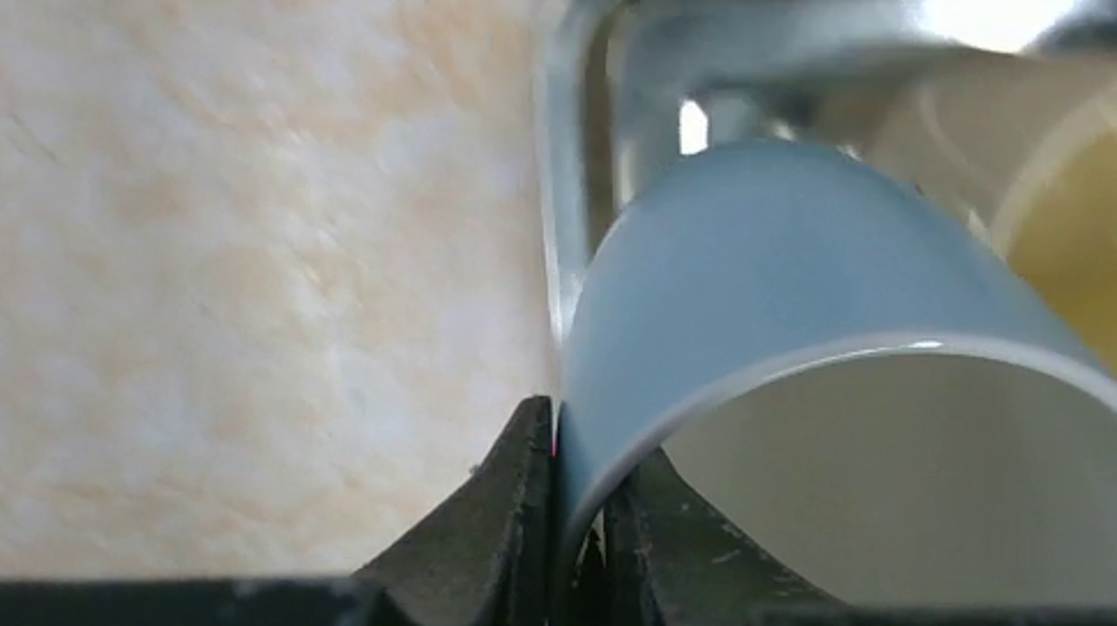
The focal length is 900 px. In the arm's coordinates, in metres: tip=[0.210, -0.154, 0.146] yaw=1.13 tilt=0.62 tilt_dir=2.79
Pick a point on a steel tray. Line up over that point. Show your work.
Steel tray: at (692, 35)
Spot straight below the gripper: (615, 266)
Offset right in the picture ~ 0.022 m
Offset up in the picture ~ 0.068 m
Picture right, in the arm's axes = (cos(yaw), sin(yaw)) = (cos(1.13), sin(1.13)) = (0.427, 0.904)
Picture up, in the arm's axes = (-sin(yaw), cos(yaw)) = (-0.904, 0.427)
Move = offset right * picture right + offset up * picture up = 0.022 * (0.427, 0.904) + 0.068 * (-0.904, 0.427) = (-0.052, 0.049) m
Target = tip + move = (0.210, -0.154) + (-0.052, 0.049) = (0.158, -0.105) m
Distance to move = sqrt((-0.052)**2 + 0.049**2) = 0.071 m
Lined up before moving (within 0.02 m)? 0.071 >= 0.02, so no
